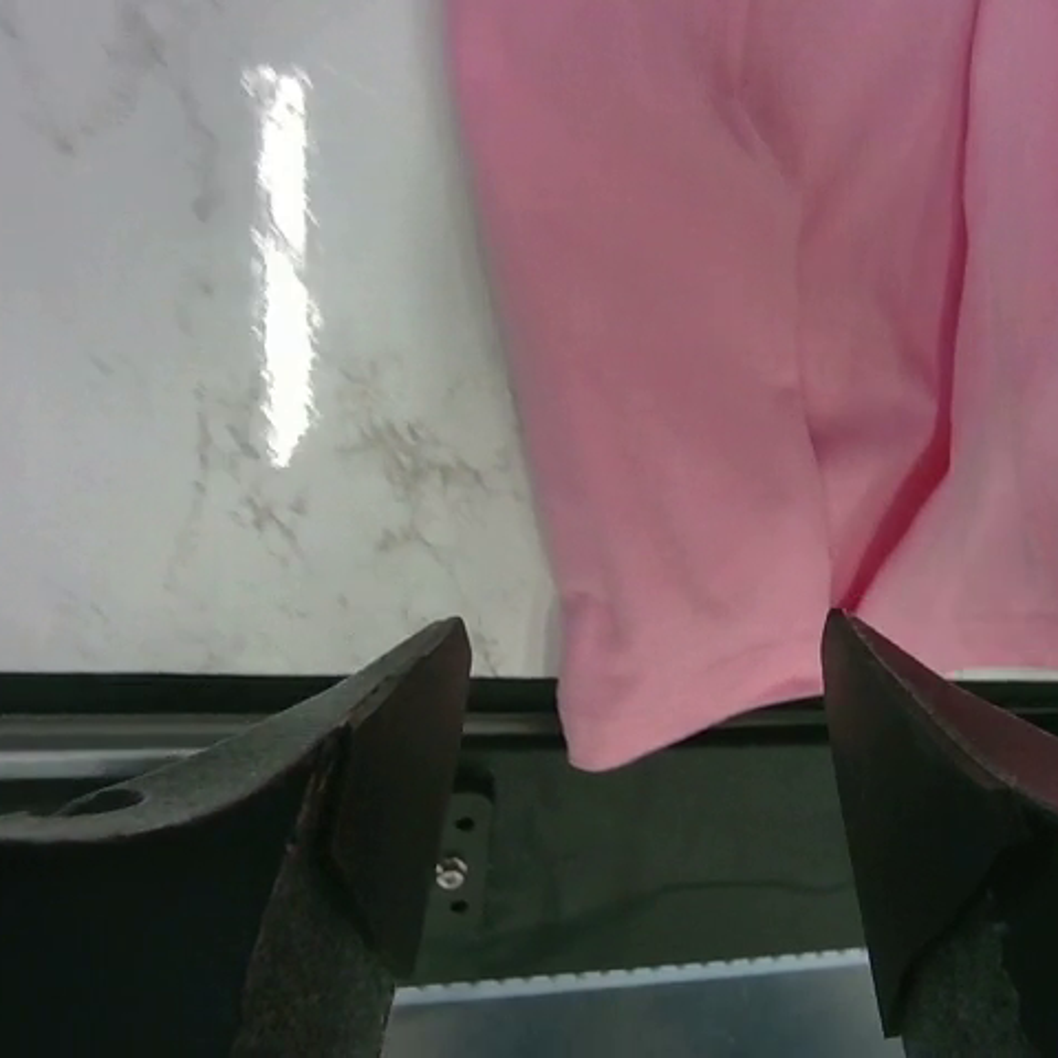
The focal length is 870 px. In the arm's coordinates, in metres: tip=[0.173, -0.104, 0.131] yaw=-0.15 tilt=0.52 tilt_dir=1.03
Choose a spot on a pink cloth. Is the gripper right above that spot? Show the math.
Pink cloth: at (873, 285)
Spot straight below the gripper: (557, 438)
Error right in the image ≈ 0.098 m
Error up in the image ≈ 0.042 m
Image right, in the arm's axes = (cos(yaw), sin(yaw)) = (cos(-0.15), sin(-0.15)) = (0.989, -0.149)
Image up, in the arm's axes = (-sin(yaw), cos(yaw)) = (0.149, 0.989)
Move = error right · image right + error up · image up = 0.098 · (0.989, -0.149) + 0.042 · (0.149, 0.989) = (0.103, 0.027) m
Target = tip + move = (0.173, -0.104) + (0.103, 0.027) = (0.276, -0.077) m
Distance to move = √(0.103² + 0.027²) = 0.106 m
Lined up (within 0.02 m)? 0.106 ≥ 0.02, so no
